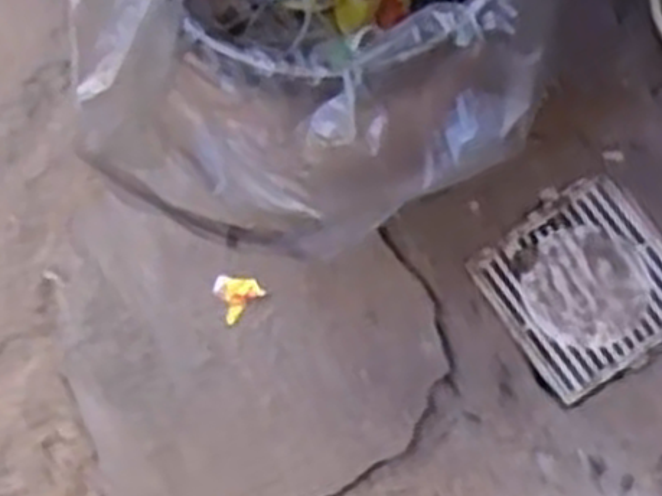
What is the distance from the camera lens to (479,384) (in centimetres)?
113.1

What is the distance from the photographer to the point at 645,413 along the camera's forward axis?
111.1 centimetres

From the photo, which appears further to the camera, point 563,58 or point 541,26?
point 563,58

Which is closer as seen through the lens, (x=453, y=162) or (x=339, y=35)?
(x=453, y=162)

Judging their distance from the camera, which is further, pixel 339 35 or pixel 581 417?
pixel 581 417

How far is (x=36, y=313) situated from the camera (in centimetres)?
115.1

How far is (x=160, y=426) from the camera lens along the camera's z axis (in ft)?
3.676

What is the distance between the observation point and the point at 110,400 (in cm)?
112.7

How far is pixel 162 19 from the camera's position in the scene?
79.7 centimetres

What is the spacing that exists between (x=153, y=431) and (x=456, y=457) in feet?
0.972

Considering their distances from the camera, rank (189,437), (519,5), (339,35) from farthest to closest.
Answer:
(189,437) > (339,35) > (519,5)

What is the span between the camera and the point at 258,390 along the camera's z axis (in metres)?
1.123

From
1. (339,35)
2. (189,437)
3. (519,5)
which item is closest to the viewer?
(519,5)

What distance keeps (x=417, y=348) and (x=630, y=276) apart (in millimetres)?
220

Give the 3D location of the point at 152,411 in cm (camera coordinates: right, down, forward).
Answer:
(-17.7, 16.2, 112.3)

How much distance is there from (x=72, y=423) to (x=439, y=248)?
15.94 inches

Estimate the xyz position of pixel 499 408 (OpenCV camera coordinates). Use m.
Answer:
(0.163, 0.156, 1.124)

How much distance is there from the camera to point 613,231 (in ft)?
3.815

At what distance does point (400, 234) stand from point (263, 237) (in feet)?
0.845

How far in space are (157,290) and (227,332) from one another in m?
0.081

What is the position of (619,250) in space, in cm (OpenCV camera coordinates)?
(28.3, 0.3, 116.0)

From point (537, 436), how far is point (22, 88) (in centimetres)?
62.8

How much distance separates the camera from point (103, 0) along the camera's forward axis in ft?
2.629
